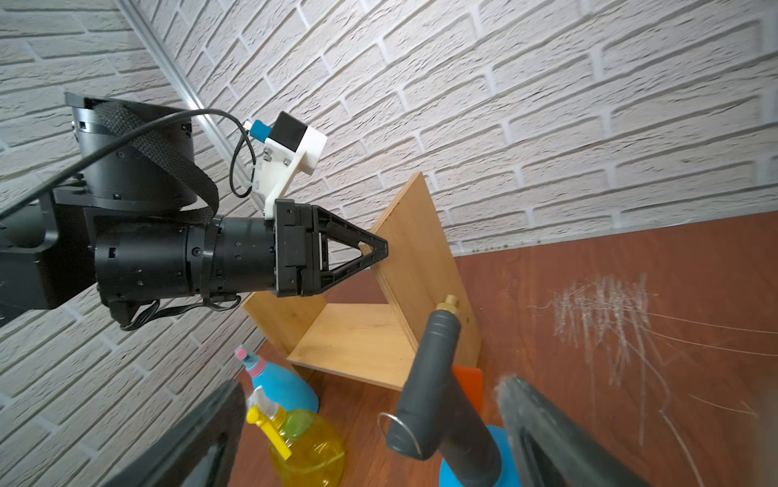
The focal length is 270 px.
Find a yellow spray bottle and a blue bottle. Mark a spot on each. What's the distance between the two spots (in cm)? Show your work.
Yellow spray bottle: at (306, 443), depth ≈ 38.1 cm
Blue bottle: at (285, 388), depth ≈ 48.3 cm
Difference in the image plane ≈ 6.7 cm
Depth difference = 48.3 − 38.1 = 10.2 cm
Distance = √(difference in the image plane² + depth difference²) = √(6.7² + 10.2²) = 12.2 cm
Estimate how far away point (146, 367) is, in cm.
66.7
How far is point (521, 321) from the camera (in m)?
0.463
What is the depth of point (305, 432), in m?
0.386
